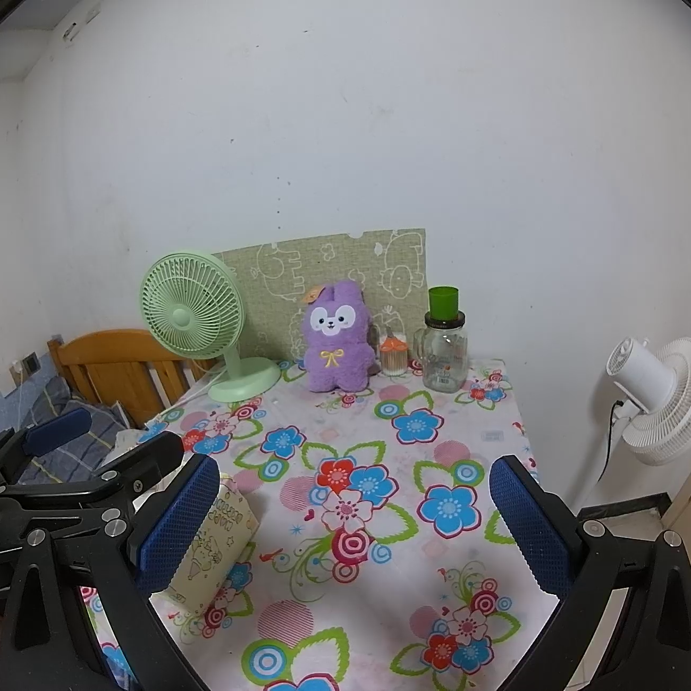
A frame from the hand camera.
To fit around the purple plush toy, the fingers should spread 12.1 cm.
Looking through the camera, the green fan is about 51.8 cm away.
Measured end to end, the purple plush toy is approximately 21.9 cm.
